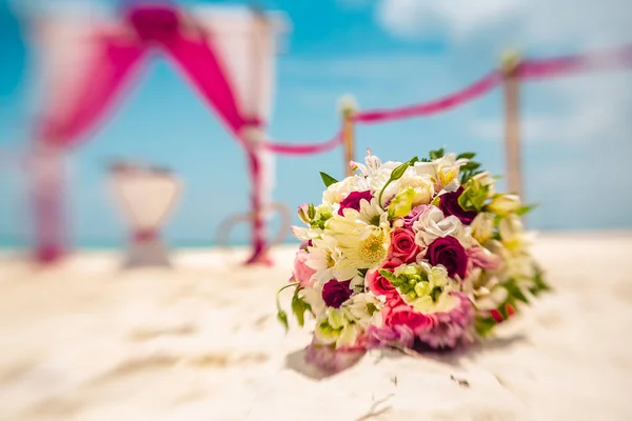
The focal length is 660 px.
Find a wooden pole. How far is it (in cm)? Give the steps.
Location: (512, 122)
Opposite edges: (510, 54), (514, 193)
Span in pixels = √((514 − 510)² + (193 − 54)²) = 139 px
Physical span ≈ 95.7 cm
Distance = focal length × physical span / span in pixels = 660 × 95.7 / 139 = 454.4 cm
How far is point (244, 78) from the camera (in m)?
5.11
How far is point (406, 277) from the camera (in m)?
2.13
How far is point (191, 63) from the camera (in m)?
5.09
